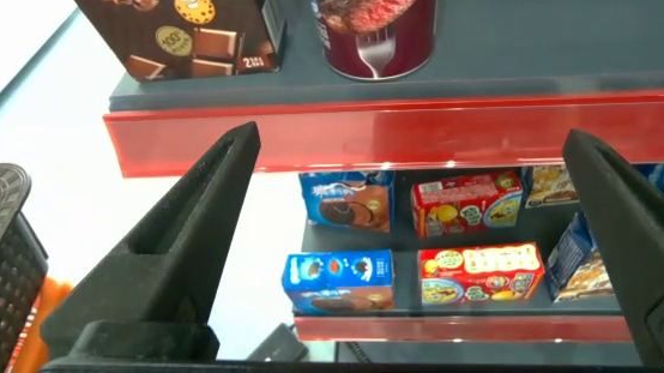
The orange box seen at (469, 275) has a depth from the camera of 47.7 cm.
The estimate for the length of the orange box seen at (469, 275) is 14.8 cm.
